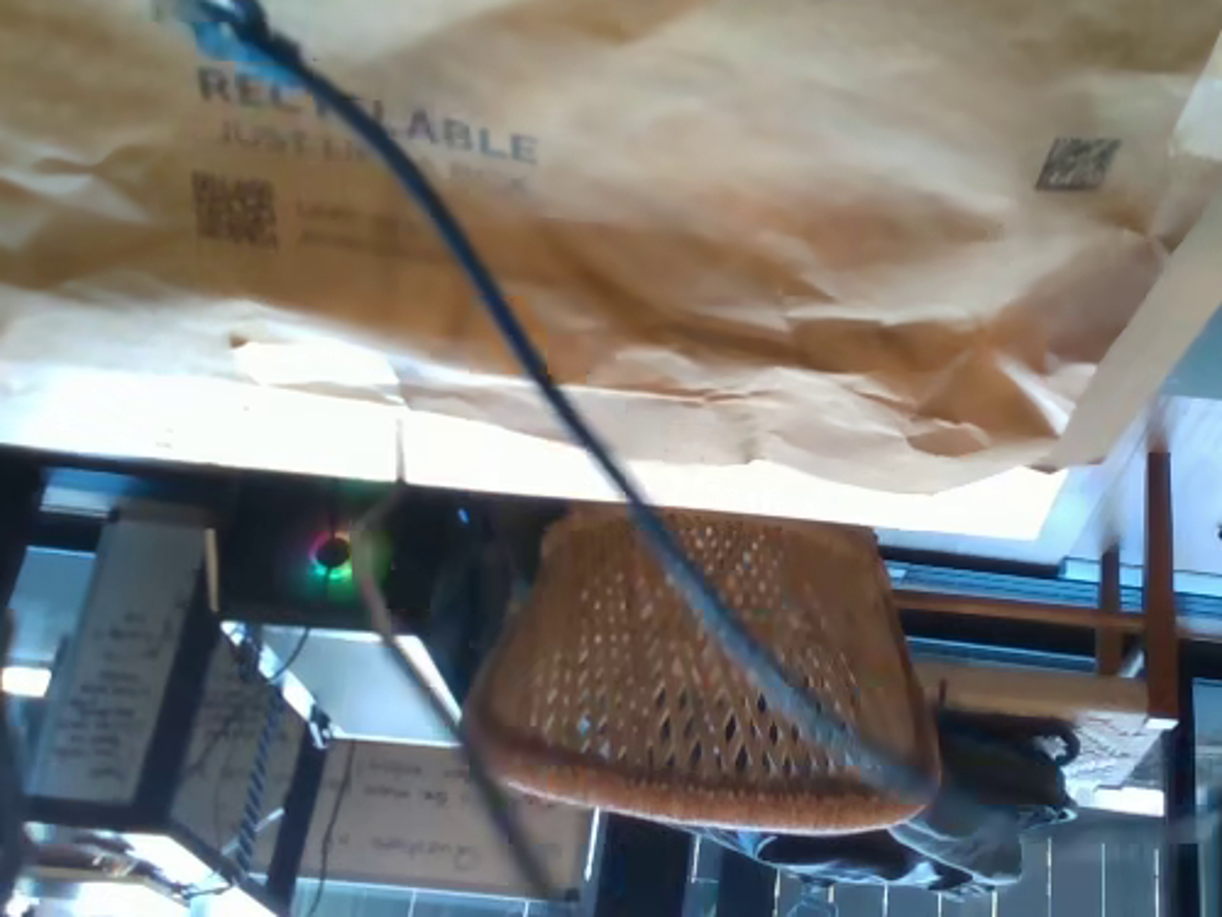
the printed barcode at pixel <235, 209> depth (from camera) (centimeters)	44.3
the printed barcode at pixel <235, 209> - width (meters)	0.023
